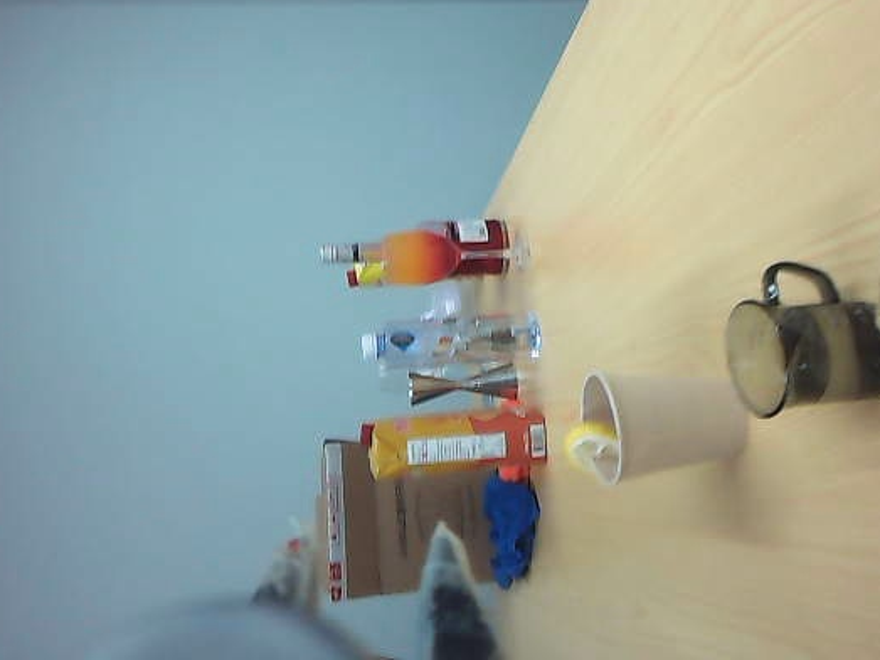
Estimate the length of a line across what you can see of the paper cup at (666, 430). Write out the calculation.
Actual size ≈ 5.8 cm
Edges: (655, 378), (675, 467)
Size in pixels = √((675 - 655)² + (467 - 378)²) = 91 px
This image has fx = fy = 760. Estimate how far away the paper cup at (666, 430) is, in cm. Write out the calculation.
Depth = focal length · actual size / size in pixels = 760 · 5.8 / 91 = 48.4 cm
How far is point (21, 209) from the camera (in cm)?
209.5
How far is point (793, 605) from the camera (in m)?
0.47
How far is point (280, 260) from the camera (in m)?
2.19
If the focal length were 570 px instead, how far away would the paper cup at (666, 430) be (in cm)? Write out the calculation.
Depth = focal length · actual size / size in pixels = 570 · 5.8 / 91 = 36.3 cm
